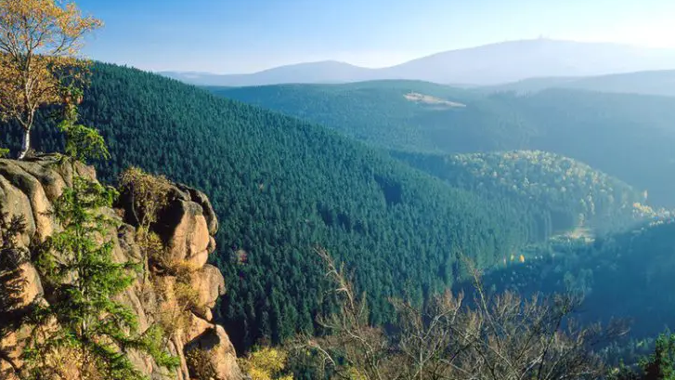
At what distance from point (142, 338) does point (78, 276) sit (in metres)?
3.02

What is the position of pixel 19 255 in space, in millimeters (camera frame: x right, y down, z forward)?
(-9763, 2000, 13048)

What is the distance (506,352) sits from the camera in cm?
2054

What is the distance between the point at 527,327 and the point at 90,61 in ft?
85.3

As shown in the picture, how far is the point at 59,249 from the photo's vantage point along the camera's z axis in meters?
14.0

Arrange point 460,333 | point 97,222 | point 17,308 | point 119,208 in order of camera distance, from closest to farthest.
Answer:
point 17,308 < point 97,222 < point 460,333 < point 119,208

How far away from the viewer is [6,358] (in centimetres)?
1258

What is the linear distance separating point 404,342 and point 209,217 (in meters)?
17.8

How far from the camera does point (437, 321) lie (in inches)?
797

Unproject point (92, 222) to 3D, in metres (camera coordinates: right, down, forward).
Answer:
(-8.58, 1.14, 15.11)

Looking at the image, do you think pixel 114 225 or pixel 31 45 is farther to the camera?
pixel 31 45

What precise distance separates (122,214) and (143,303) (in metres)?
6.67

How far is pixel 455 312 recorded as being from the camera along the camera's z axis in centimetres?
1990

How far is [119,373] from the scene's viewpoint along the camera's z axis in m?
14.2

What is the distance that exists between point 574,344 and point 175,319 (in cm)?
1937

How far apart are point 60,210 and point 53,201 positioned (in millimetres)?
1981

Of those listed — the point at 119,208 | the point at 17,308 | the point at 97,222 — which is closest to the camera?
the point at 17,308

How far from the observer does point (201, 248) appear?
100 ft

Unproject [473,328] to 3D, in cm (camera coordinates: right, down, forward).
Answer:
(593, 612, 2107)

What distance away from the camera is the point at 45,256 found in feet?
45.7

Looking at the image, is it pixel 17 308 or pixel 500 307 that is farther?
pixel 500 307

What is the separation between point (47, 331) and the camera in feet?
44.4

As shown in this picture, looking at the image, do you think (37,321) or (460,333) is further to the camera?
(460,333)
